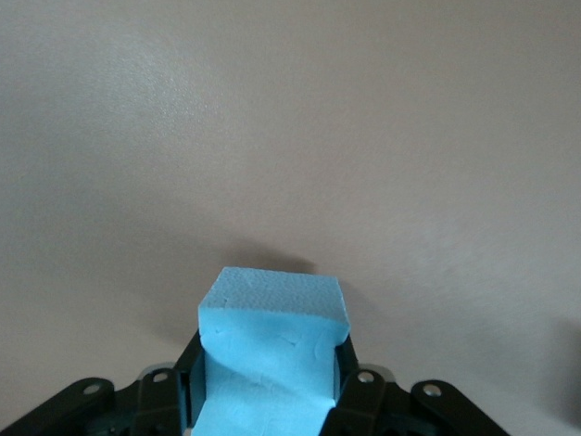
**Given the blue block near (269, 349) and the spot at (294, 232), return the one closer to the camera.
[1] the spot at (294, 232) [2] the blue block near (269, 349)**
[2]

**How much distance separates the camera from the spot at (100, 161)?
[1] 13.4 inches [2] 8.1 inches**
[2]

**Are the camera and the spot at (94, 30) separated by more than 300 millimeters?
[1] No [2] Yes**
[1]

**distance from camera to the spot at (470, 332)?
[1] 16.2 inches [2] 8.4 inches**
[2]

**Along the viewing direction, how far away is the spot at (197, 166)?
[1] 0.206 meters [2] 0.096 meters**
[1]

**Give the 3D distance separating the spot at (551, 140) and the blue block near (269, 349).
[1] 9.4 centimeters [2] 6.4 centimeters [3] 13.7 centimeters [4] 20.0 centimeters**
[4]

